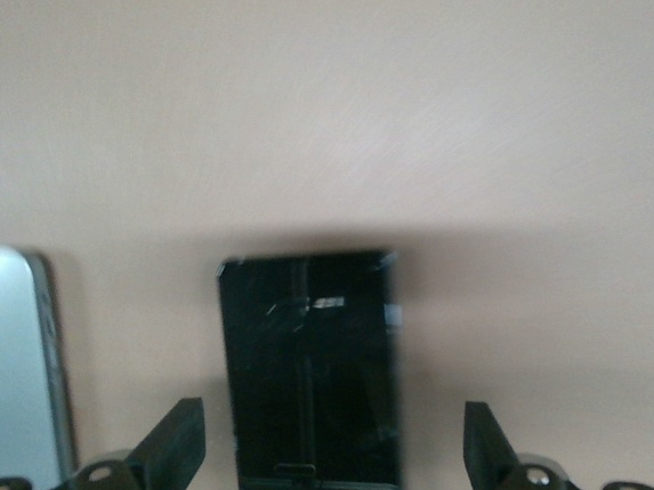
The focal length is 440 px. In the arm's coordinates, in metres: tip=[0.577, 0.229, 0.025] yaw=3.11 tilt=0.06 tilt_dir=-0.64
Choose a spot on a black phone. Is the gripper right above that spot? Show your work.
Black phone: at (308, 352)
Going straight down, the gripper lands at: (343, 393)
Gap right in the image ≈ -0.015 m
Gap up in the image ≈ 0.018 m
Image right, in the arm's axes = (cos(yaw), sin(yaw)) = (cos(3.11), sin(3.11)) = (-1.000, 0.032)
Image up, in the arm's axes = (-sin(yaw), cos(yaw)) = (-0.032, -1.000)
Move = gap right × image right + gap up × image up = -0.015 × (-1.000, 0.032) + 0.018 × (-0.032, -1.000) = (0.014, -0.018) m
Goal = tip + move = (0.577, 0.229) + (0.014, -0.018) = (0.591, 0.211) m
Length of the move = √(0.014² + (-0.018)²) = 0.023 m
Lined up (within 0.02 m)? 0.023 ≥ 0.02, so no
